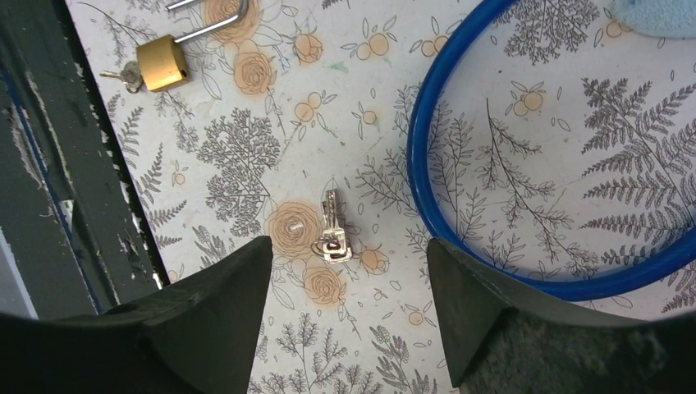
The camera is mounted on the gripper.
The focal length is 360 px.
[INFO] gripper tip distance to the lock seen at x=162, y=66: 176 millimeters
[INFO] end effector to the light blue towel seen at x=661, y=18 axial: 96 millimeters
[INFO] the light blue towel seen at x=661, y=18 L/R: right
